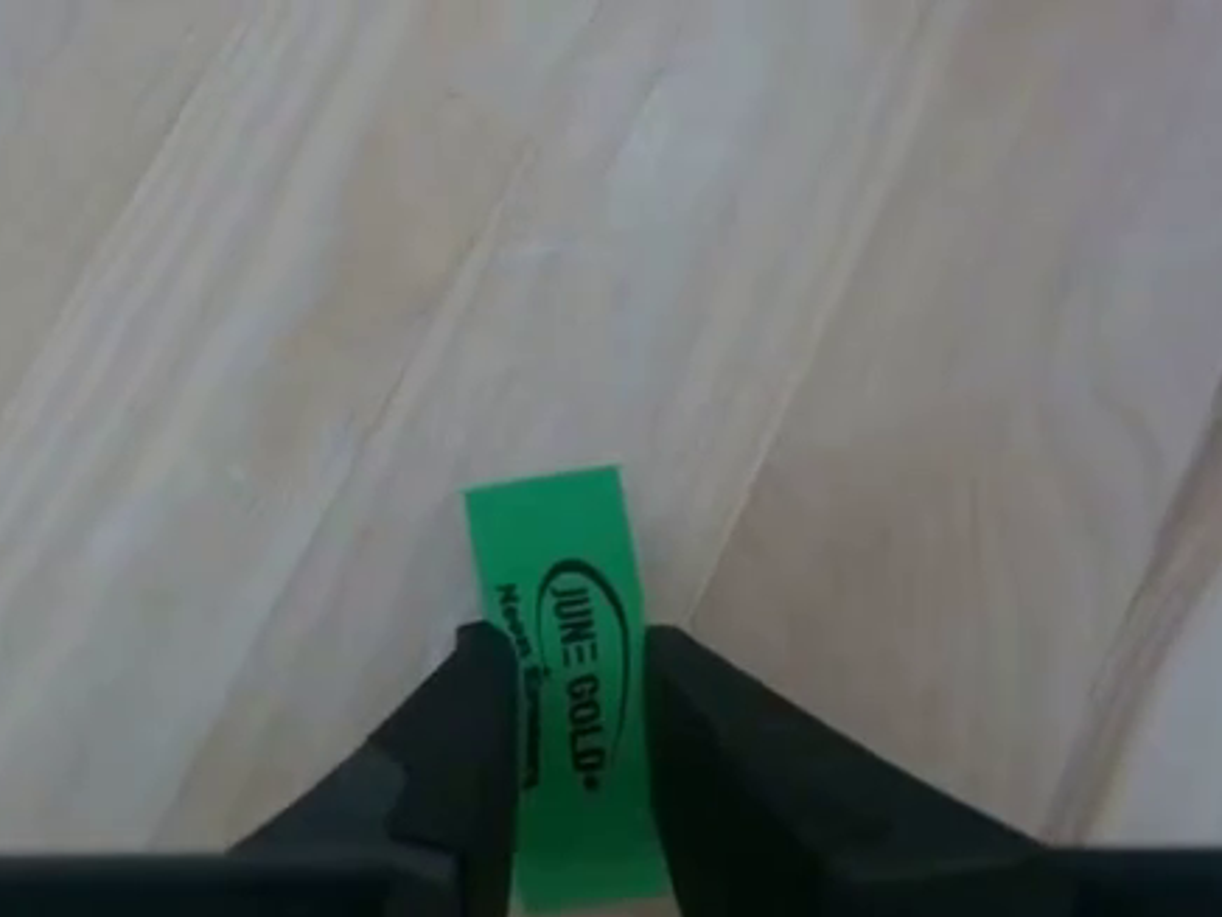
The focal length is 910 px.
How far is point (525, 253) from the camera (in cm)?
10.6
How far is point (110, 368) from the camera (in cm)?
10.8
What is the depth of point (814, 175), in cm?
10.4
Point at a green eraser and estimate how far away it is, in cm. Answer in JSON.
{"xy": [545, 522], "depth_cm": 9.6}
